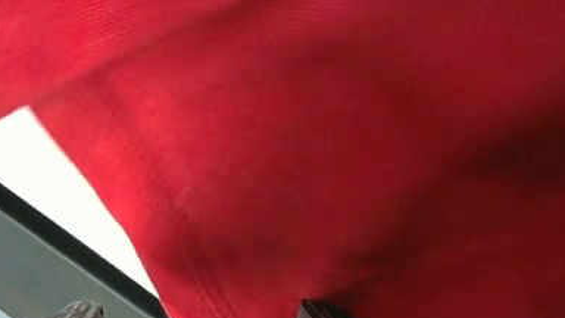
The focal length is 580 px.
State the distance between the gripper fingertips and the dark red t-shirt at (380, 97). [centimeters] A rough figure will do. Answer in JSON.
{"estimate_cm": 7}
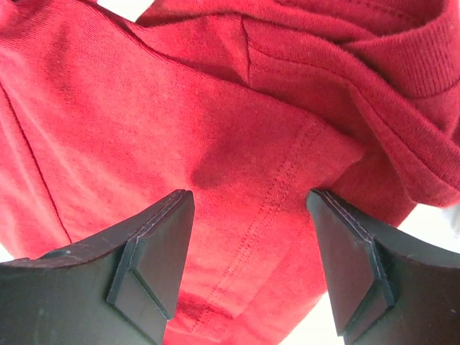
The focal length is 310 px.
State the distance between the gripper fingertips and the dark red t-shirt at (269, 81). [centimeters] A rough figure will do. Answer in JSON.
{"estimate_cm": 6}
